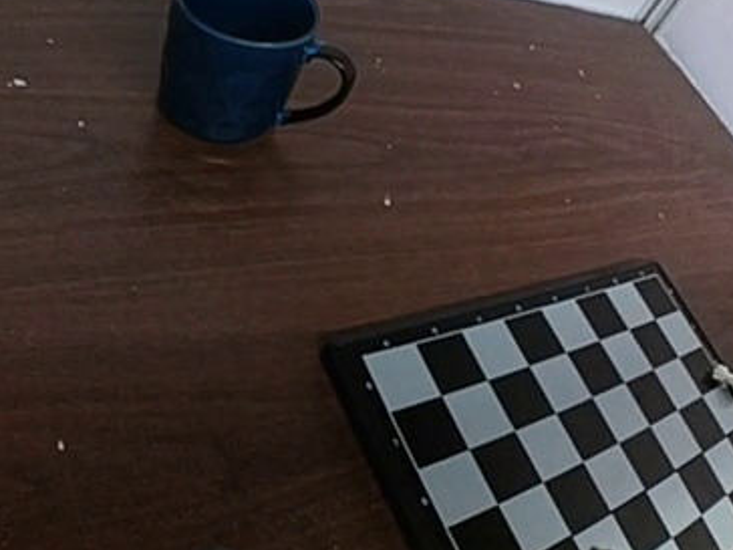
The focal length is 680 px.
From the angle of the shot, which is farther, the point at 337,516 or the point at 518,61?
the point at 518,61

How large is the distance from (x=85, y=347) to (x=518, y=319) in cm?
24.2

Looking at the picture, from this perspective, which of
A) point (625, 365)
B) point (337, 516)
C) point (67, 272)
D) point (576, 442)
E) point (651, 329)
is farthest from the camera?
point (651, 329)

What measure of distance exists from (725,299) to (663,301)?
107mm

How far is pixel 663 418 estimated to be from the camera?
1.277 ft

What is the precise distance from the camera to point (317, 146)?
444 mm

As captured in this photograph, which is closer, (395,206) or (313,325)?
(313,325)

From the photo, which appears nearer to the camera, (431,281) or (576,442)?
(576,442)

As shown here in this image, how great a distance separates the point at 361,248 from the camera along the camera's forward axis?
406 millimetres

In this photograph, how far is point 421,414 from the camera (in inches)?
13.17

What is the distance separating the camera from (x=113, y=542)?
0.261 m

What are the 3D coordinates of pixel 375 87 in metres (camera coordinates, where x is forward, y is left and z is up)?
(0.504, -0.006, 0.143)

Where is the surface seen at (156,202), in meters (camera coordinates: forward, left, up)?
(0.371, 0.119, 0.040)

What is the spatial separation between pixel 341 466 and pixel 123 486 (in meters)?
0.104

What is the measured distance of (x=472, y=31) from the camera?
2.009ft

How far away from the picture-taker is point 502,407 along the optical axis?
1.160ft

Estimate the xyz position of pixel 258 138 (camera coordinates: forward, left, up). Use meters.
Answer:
(0.426, 0.070, 0.087)

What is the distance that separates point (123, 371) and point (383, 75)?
32.0 centimetres

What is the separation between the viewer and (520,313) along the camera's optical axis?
0.398m

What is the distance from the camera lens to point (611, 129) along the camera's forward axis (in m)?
0.602

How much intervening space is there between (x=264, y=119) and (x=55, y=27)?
17.5 centimetres

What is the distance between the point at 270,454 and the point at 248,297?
8.8 centimetres

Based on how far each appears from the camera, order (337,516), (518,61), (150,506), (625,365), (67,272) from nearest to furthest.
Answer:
(150,506)
(337,516)
(67,272)
(625,365)
(518,61)
